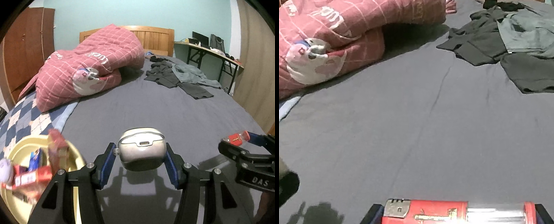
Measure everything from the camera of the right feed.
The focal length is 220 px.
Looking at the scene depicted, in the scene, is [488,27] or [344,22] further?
[488,27]

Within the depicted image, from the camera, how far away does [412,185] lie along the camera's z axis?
0.229 m

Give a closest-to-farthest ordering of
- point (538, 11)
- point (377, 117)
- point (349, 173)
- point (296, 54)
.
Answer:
point (349, 173) < point (377, 117) < point (296, 54) < point (538, 11)

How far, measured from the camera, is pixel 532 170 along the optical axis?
0.210 metres

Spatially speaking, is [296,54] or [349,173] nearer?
[349,173]

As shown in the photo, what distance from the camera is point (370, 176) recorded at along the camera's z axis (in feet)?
0.818

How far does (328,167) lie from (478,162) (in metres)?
0.198

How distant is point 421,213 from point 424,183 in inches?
5.19

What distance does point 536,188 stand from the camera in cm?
19.0

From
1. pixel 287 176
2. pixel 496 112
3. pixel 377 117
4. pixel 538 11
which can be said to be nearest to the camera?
pixel 287 176

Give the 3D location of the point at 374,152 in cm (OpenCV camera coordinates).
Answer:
(-5.7, 5.2, 28.1)

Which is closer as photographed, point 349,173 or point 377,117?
point 349,173

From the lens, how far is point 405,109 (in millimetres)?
344

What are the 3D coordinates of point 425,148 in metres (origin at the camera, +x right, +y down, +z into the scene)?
(0.011, 0.046, 0.271)

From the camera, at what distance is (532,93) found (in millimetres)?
327

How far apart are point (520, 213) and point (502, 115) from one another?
223 millimetres

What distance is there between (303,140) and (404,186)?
21.2 centimetres

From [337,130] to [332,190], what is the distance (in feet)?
0.378

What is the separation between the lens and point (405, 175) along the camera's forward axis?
24.2 cm

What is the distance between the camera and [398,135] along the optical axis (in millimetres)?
297

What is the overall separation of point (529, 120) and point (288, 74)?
0.471 meters

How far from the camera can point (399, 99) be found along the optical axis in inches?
14.64

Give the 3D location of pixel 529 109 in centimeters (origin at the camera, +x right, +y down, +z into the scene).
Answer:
(17.1, -0.9, 29.6)
